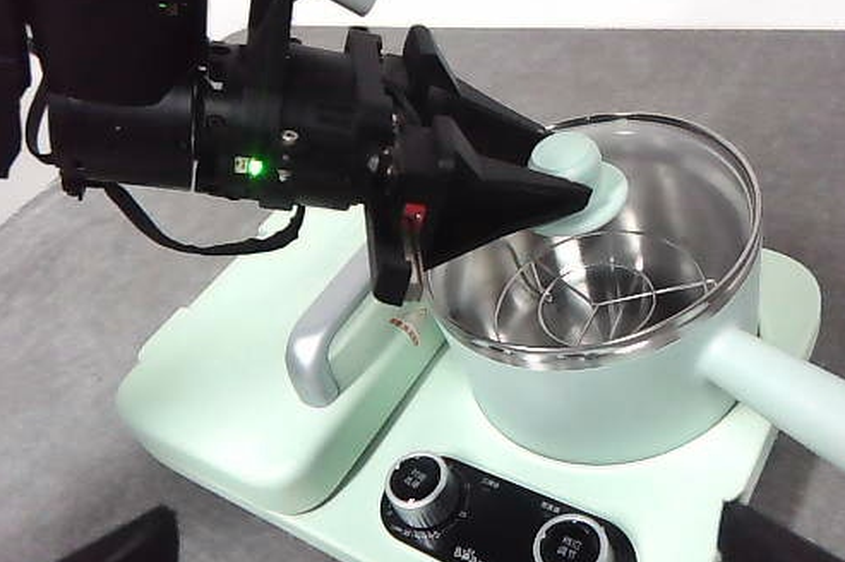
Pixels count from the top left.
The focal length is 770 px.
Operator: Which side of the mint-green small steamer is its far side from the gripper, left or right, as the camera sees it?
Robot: Right.
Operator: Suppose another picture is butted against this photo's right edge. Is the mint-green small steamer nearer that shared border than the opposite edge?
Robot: Yes.
